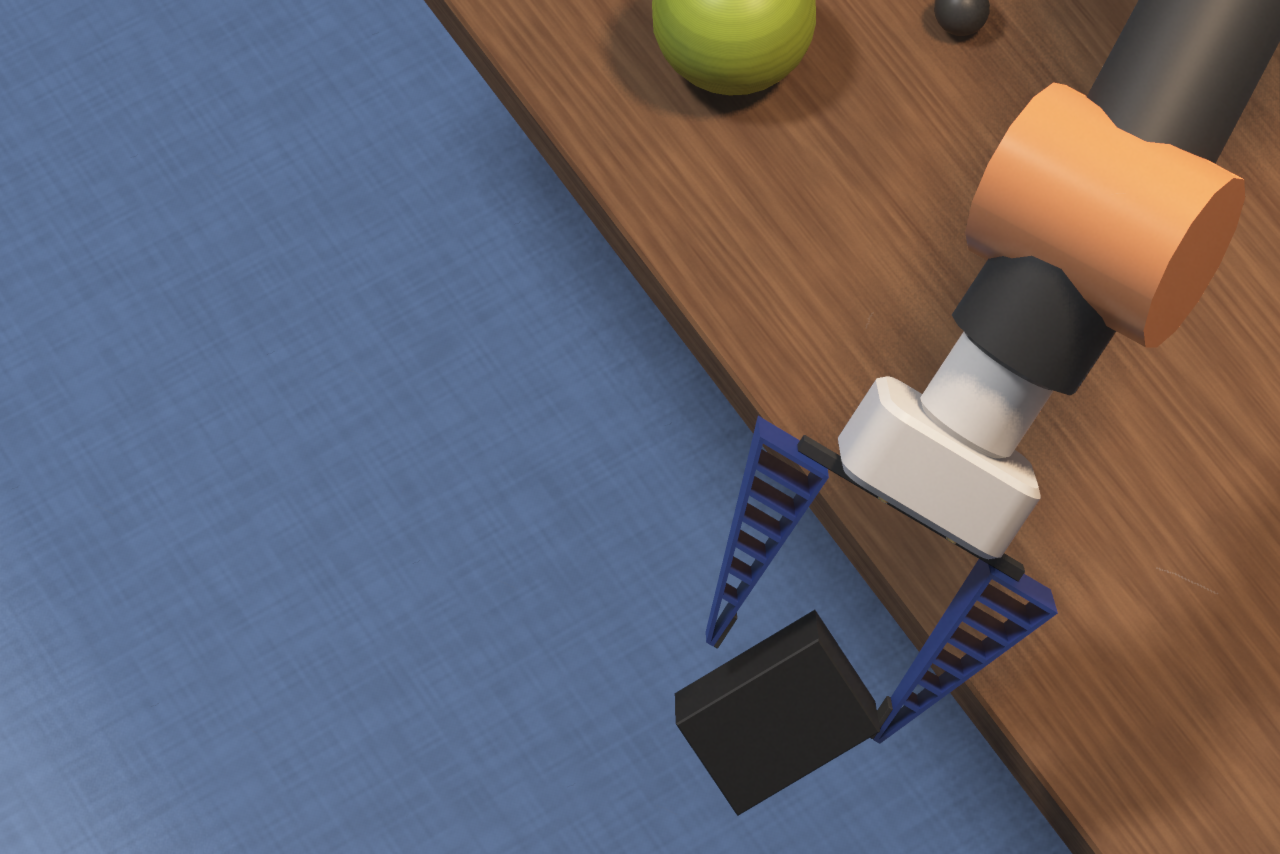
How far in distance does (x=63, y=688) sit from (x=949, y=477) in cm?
104.5

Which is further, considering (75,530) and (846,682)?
(75,530)

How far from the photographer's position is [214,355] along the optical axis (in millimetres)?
2822

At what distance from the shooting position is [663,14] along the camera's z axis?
2076mm

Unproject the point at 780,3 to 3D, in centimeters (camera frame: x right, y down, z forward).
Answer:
(6.8, -20.4, 206.3)

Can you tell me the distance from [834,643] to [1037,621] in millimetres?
90

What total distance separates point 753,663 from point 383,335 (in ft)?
3.38

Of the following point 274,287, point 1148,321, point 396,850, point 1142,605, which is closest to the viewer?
point 1148,321

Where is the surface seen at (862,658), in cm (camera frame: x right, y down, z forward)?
(14.0, 14.5, 268.6)

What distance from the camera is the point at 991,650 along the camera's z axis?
182.7 cm

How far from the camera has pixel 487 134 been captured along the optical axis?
2910mm

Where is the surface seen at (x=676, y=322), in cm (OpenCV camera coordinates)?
(1.8, -5.0, 206.7)

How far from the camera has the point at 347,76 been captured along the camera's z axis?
2.94 meters

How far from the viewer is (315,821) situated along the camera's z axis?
8.654 feet

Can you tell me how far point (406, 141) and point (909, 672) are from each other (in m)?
1.14

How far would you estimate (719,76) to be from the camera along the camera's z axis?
207.4 centimetres

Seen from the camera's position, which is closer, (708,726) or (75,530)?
(708,726)

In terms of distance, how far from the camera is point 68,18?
2.97 m

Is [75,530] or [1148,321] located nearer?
[1148,321]

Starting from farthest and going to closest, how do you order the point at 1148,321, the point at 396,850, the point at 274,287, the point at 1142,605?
the point at 274,287 > the point at 396,850 > the point at 1142,605 > the point at 1148,321

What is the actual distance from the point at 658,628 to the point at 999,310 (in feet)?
3.15

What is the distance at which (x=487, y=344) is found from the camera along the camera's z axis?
2.82 meters

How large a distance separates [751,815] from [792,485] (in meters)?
0.86
